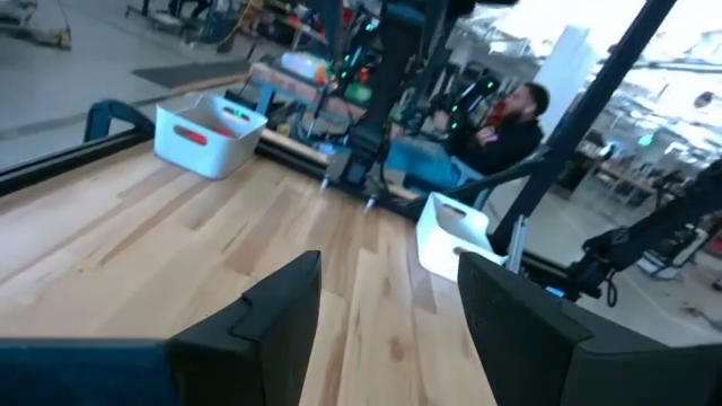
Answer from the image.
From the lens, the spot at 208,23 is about 5.217 m away.
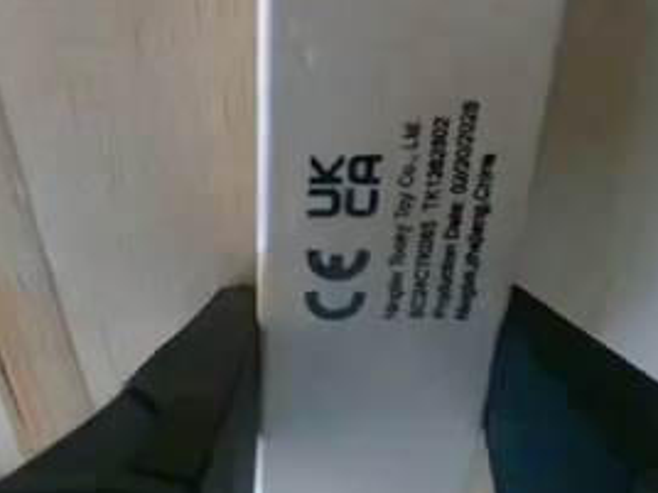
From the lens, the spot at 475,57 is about 0.076 m away.
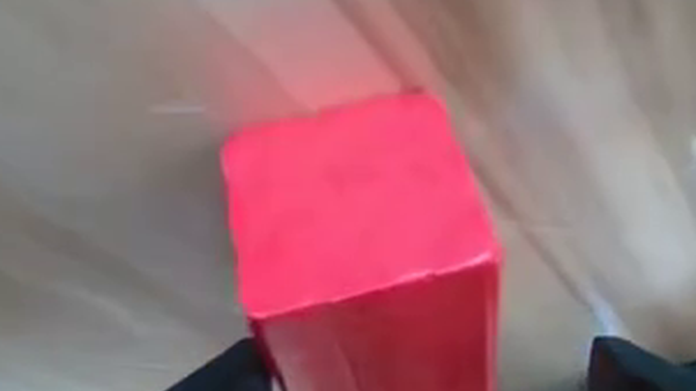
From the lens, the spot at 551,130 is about 0.118 m away.
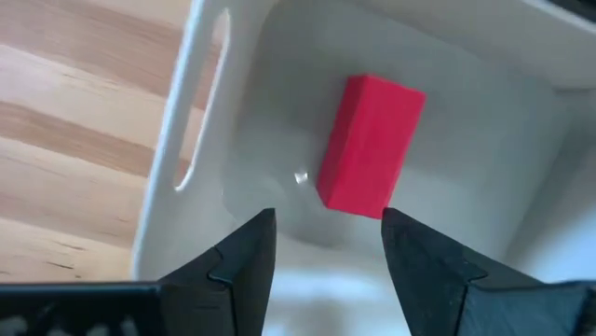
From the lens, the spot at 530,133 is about 0.171 m away.
